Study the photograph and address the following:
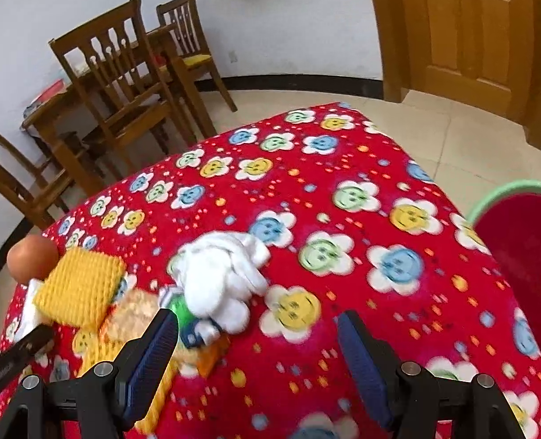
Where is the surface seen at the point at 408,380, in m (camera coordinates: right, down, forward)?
(0.041, 0.046, 0.063)

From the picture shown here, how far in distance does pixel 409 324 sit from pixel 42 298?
0.283 meters

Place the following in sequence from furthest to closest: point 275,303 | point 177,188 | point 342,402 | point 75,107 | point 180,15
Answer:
point 180,15
point 75,107
point 177,188
point 275,303
point 342,402

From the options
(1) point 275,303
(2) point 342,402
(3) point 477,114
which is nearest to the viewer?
(2) point 342,402

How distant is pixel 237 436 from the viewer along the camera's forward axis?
116 mm

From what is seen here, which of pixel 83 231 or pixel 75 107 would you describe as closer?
pixel 83 231

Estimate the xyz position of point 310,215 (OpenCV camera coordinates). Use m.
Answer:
(0.031, -0.003, 0.212)

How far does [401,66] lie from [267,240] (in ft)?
5.124

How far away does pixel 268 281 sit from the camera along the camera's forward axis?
0.181m

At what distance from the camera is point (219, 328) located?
143 mm

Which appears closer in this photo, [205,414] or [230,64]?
[205,414]

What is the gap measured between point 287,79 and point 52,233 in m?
1.748

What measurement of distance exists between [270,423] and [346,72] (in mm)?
1717

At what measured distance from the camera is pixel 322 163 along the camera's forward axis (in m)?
0.253

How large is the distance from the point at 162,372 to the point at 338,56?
67.23 inches

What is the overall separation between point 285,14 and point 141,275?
5.632 ft

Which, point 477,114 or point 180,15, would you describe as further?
point 180,15

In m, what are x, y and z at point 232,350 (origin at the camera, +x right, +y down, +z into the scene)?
(-0.023, 0.080, 0.154)

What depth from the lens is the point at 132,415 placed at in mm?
55

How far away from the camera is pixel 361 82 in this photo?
55.99 inches

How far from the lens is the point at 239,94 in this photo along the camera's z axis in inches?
76.74

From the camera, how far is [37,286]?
19.0 centimetres

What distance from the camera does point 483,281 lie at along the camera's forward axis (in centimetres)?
13.4
